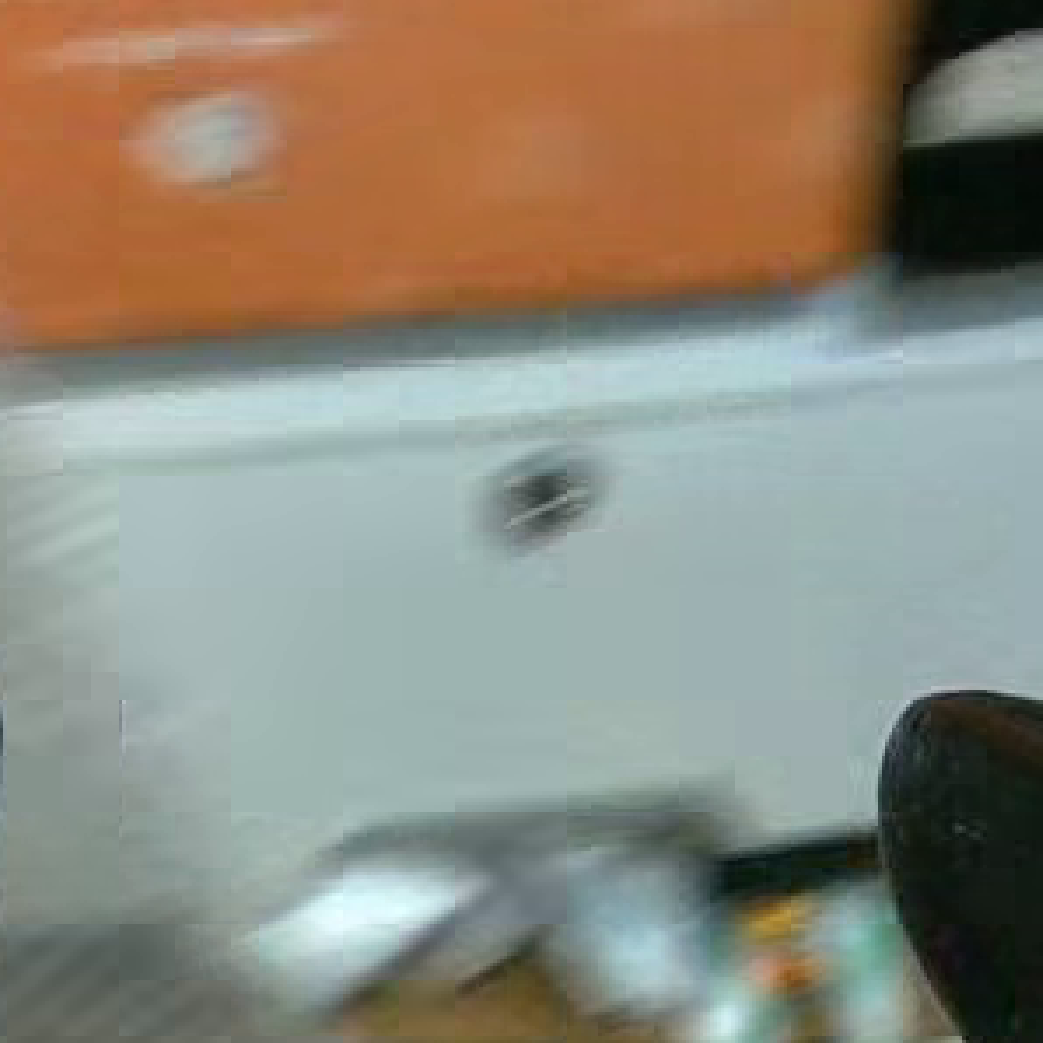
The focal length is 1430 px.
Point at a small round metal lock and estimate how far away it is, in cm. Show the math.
Position in the image: (547, 488)
Opposite edges: (495, 500), (596, 500)
Size in the image = 596 - 495 = 101 px
True size ~ 2.5 cm
Depth = focal length * true size / size in the image = 1430 * 2.5 / 101 = 35.4 cm
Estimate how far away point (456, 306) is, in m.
0.305
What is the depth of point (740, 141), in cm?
29.4
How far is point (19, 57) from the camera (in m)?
0.260
